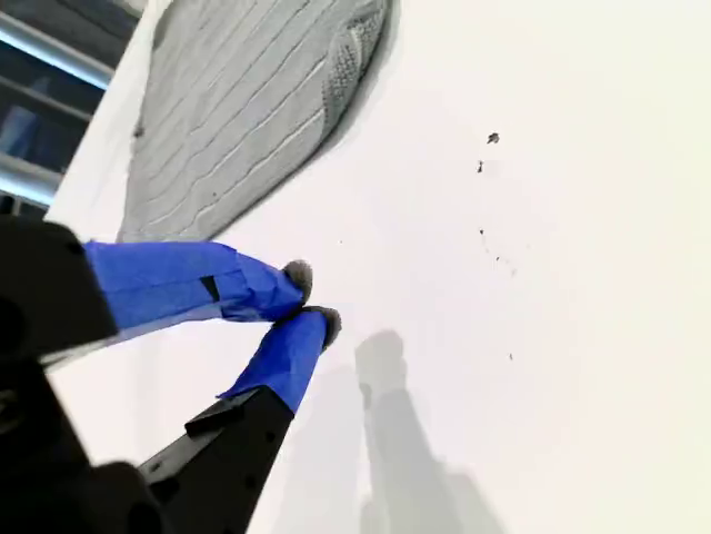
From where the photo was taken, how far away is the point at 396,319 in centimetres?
15.7

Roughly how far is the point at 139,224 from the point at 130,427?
16.4cm

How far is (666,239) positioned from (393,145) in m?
0.100

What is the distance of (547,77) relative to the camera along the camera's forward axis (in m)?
0.141

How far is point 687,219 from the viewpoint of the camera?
10.5cm

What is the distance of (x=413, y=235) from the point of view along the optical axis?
16.2 cm

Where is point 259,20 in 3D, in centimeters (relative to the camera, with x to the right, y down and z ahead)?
(-6.3, -15.5, 31.8)

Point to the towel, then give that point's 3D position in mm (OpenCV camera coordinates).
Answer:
[244,99], at (-68, -99, 297)

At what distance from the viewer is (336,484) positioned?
157 mm

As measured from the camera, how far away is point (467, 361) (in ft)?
0.440

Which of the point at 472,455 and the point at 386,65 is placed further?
the point at 386,65

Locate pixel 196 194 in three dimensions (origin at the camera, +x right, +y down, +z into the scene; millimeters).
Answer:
(-102, -46, 313)

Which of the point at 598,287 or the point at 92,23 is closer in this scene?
the point at 598,287

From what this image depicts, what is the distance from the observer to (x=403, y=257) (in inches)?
6.39

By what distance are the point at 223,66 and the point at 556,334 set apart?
0.312 metres

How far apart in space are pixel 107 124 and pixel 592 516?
2.290 feet

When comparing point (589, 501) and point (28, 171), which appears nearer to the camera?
point (589, 501)

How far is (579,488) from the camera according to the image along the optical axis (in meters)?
0.105
